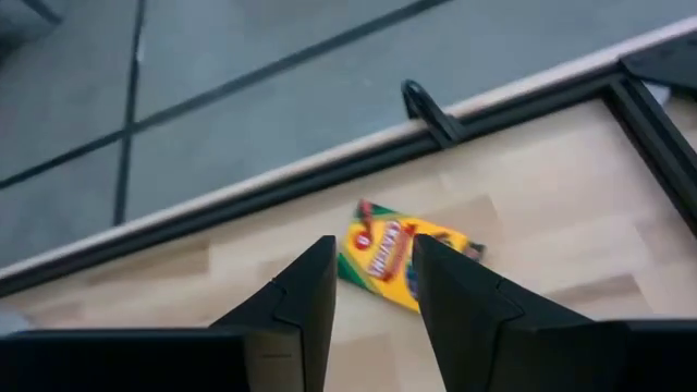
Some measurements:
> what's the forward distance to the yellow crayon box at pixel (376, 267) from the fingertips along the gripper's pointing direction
16.3 centimetres.
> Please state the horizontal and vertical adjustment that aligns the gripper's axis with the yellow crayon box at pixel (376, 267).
Right by 1.4 centimetres, down by 10.6 centimetres.
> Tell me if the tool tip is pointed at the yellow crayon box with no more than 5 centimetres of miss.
Nope.
